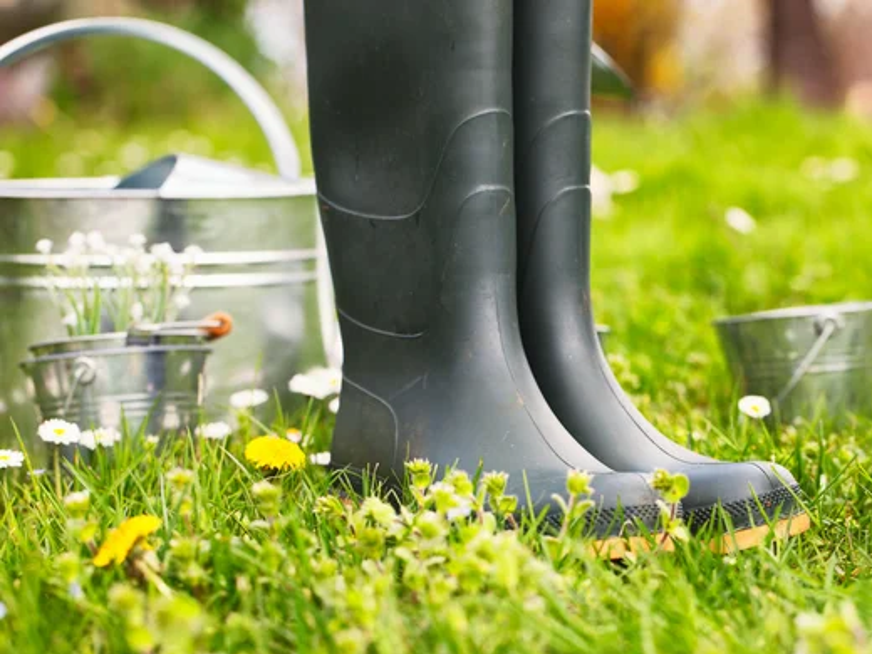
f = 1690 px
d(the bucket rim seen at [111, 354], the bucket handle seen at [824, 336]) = 0.6m.
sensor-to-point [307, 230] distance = 1.7m.
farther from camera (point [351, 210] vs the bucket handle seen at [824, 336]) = The bucket handle seen at [824, 336].
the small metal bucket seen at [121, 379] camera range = 1.4m.
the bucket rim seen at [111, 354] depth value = 1.4m.
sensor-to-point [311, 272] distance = 1.7m.
